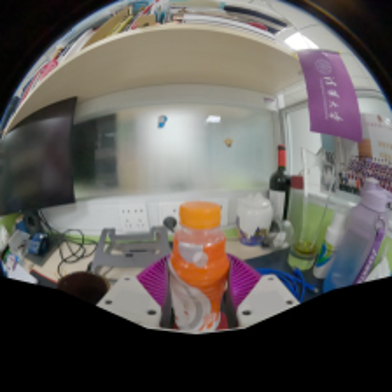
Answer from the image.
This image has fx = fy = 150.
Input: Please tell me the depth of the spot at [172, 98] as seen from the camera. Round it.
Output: 14 inches
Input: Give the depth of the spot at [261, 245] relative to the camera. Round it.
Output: 15 inches
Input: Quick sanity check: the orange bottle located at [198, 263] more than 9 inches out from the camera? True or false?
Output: false
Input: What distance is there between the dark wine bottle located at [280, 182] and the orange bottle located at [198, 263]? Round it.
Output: 15 inches
